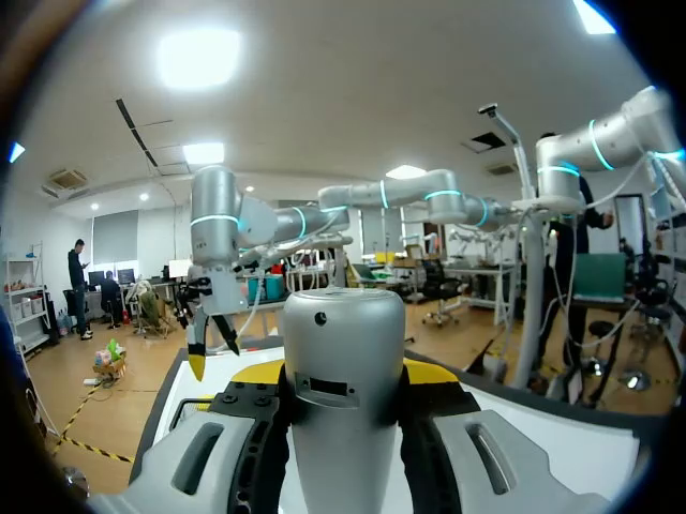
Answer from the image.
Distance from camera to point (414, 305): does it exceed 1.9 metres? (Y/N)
Y.

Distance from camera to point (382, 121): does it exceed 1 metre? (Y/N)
Y.

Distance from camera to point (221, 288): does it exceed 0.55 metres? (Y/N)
N.

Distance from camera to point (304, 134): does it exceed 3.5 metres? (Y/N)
N.

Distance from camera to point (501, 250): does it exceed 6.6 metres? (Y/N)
N.

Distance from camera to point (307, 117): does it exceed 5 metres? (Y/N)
N.

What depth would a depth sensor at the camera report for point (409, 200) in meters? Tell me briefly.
Seen from the camera, point (409, 200) lies at a depth of 0.75 metres.

